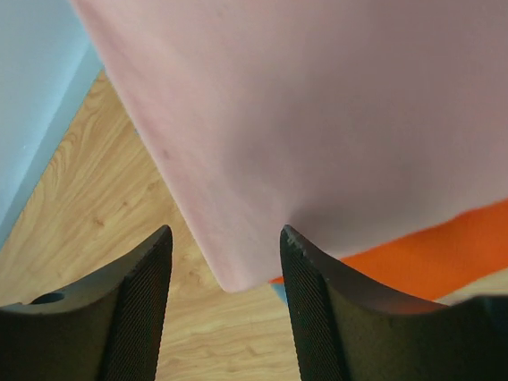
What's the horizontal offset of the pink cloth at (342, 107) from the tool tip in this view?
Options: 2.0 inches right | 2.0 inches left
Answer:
2.0 inches right
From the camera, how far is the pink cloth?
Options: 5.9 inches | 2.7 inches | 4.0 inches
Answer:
5.9 inches
